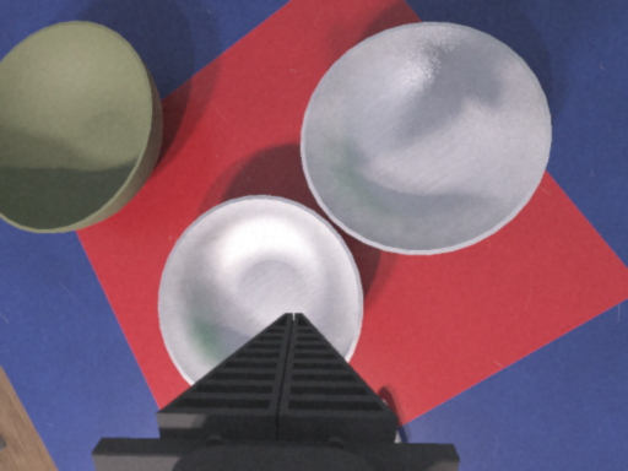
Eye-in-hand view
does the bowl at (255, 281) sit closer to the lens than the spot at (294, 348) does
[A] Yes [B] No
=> [B] No
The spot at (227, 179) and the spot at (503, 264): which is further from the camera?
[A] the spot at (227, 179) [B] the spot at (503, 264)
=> [A] the spot at (227, 179)
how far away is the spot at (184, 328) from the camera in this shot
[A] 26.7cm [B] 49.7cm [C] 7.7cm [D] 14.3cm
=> [A] 26.7cm
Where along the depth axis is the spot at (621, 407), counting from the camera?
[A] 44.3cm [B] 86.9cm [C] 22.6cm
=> [C] 22.6cm
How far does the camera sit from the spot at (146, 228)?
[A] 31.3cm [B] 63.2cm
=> [A] 31.3cm
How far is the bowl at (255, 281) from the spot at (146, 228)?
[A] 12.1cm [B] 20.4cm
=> [A] 12.1cm
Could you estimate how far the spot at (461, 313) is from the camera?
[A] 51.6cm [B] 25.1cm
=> [B] 25.1cm
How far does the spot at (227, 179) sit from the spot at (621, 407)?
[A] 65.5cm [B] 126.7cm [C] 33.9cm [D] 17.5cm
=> [C] 33.9cm
